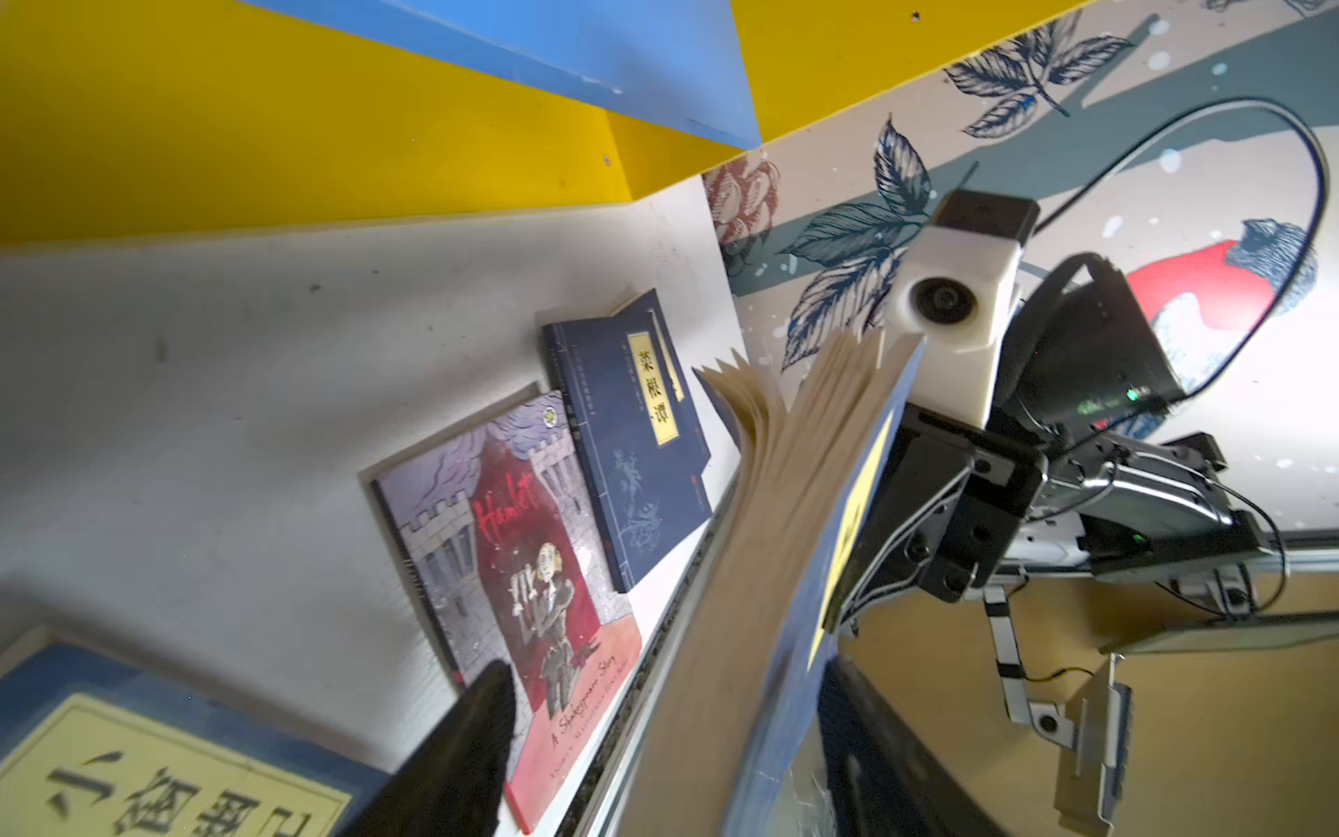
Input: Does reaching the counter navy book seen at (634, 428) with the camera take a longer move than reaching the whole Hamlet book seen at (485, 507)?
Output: Yes
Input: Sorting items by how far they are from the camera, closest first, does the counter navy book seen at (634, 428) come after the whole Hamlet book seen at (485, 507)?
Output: Yes
